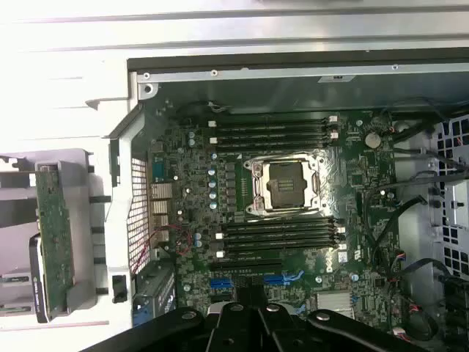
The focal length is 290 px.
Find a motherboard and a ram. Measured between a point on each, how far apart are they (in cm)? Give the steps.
Motherboard: at (293, 199), depth ≈ 36.1 cm
Ram: at (55, 235), depth ≈ 31.5 cm
Offset across the image ≈ 27.4 cm
Depth offset = 36.1 − 31.5 = 4.6 cm
Total distance = √(offset across the image² + depth offset²) = √(27.4² + 4.6²) = 27.8 cm
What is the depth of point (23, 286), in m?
0.357
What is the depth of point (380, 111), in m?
0.364
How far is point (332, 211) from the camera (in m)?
0.364
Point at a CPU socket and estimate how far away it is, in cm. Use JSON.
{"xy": [285, 184], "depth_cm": 36.1}
